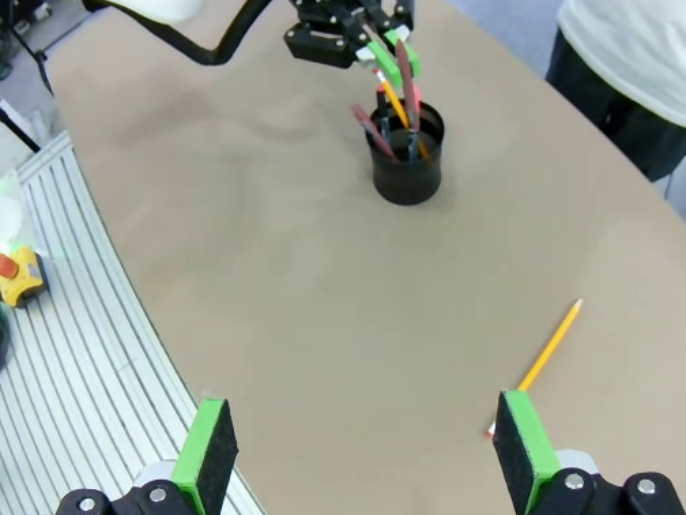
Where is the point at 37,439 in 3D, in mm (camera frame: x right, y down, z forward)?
(-511, 298, 676)

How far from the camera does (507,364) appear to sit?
501mm

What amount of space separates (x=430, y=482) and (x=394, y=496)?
4.1cm

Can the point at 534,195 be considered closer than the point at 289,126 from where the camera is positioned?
Yes

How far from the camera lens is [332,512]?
1.551 feet

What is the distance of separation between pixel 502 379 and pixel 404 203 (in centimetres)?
23.0

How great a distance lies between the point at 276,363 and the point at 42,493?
0.511m

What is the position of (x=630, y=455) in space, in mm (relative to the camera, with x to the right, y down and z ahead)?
(311, 214, 443)

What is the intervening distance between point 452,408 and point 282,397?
183 mm

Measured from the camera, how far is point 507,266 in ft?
1.763

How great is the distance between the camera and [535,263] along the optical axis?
1.752ft

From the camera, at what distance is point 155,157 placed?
65.9cm

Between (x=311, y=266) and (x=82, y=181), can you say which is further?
(x=82, y=181)

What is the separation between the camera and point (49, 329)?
0.744m

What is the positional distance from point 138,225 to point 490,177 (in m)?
0.458

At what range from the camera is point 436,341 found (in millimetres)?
521

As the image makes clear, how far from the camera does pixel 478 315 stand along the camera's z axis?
52.3 centimetres

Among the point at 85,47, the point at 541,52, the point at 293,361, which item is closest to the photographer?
the point at 293,361

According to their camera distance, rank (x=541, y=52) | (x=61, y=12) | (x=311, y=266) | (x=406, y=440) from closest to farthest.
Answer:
1. (x=406, y=440)
2. (x=311, y=266)
3. (x=541, y=52)
4. (x=61, y=12)

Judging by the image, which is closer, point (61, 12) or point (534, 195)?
point (534, 195)

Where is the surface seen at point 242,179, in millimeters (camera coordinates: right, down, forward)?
(-129, -101, 625)

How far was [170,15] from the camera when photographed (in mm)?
487

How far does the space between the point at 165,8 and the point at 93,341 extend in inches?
20.48
